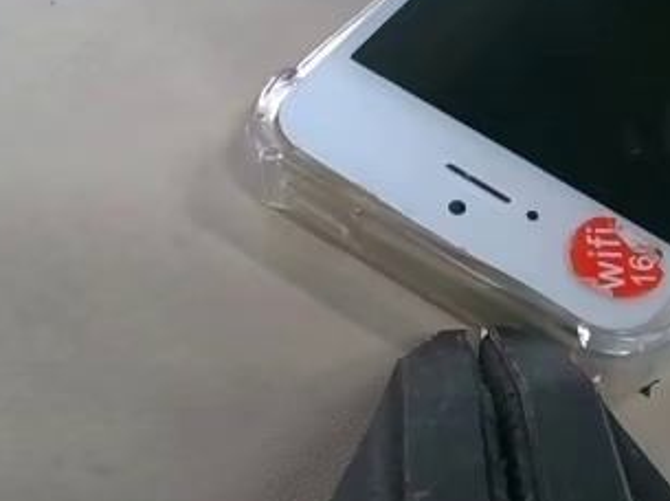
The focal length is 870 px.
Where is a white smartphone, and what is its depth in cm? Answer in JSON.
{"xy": [581, 93], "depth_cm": 11.5}
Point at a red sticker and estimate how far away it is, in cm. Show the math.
Location: (609, 258)
Opposite edges: (575, 232), (653, 289)
Size in the image = √((653 - 575)² + (289 - 232)²) = 97 px
Physical size ≈ 1.1 cm
Depth = focal length × physical size / size in the image = 870 × 1.1 / 97 = 9.9 cm
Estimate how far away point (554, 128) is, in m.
0.11
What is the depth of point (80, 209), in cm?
11.2
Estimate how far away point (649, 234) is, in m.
0.10
